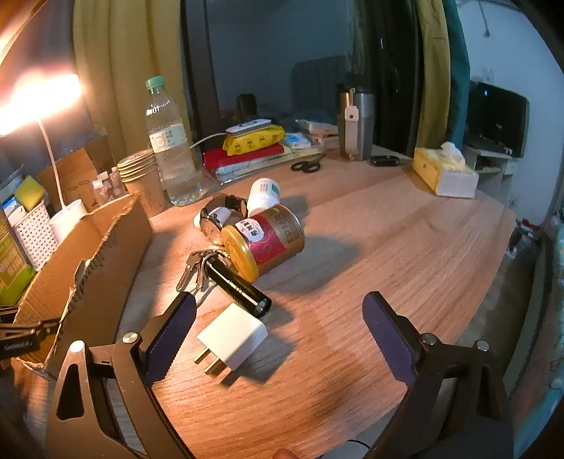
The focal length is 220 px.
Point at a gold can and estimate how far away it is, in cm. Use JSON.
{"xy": [259, 243], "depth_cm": 18.0}
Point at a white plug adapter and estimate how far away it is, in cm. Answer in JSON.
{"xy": [233, 335], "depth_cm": 13.9}
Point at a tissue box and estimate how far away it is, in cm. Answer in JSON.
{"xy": [455, 184], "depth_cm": 26.5}
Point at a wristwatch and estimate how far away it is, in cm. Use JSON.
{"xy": [235, 206], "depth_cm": 29.1}
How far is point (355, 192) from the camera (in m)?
0.326
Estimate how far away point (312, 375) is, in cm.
12.7
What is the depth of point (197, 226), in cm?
28.2
